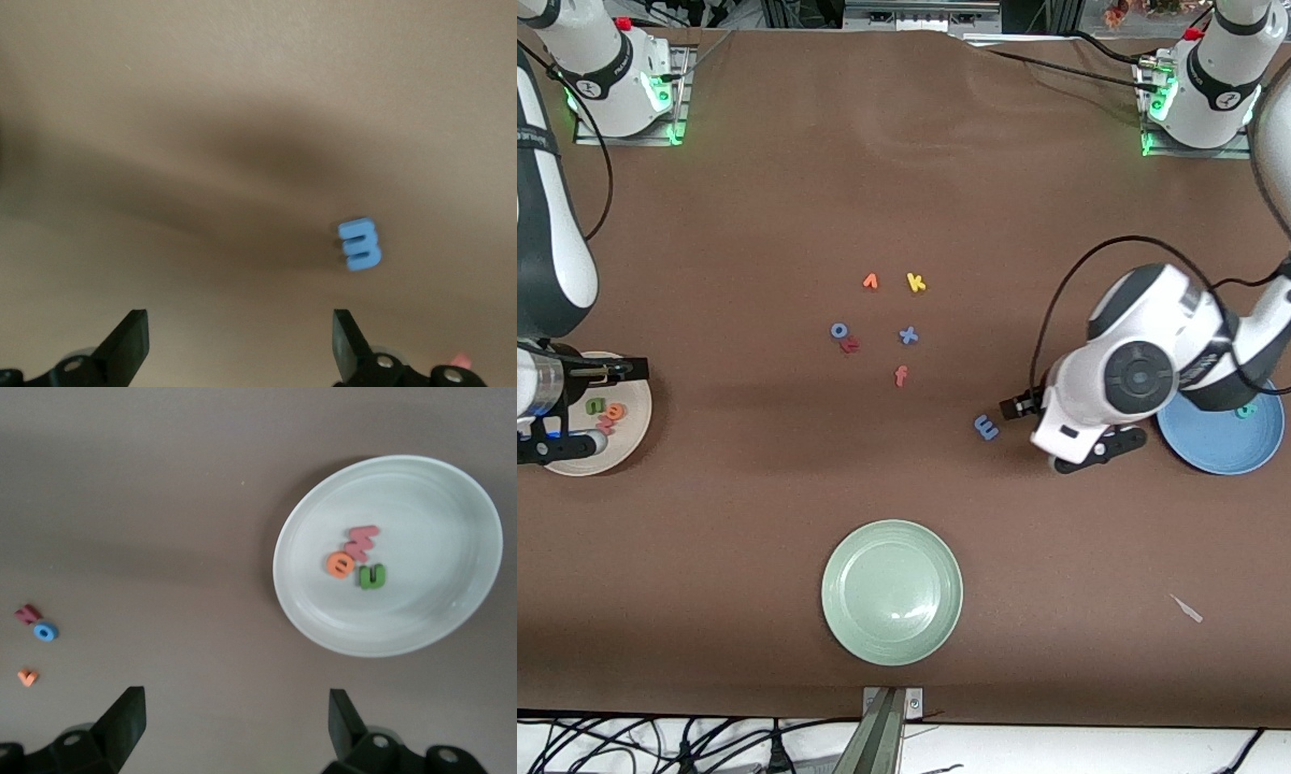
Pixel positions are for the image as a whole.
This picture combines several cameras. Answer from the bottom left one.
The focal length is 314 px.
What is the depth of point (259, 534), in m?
0.306
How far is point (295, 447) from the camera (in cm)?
26.7
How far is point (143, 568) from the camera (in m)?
0.338
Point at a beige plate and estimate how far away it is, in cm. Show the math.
Position in the image: (435, 517)
Endpoints: (283, 608), (493, 503)
Size in pixels = sqrt((493 - 283)^2 + (608 - 503)^2) = 235 px
Real size ≈ 19.8 cm
Depth = focal length * real size / size in pixels = 314 * 19.8 / 235 = 26.5 cm
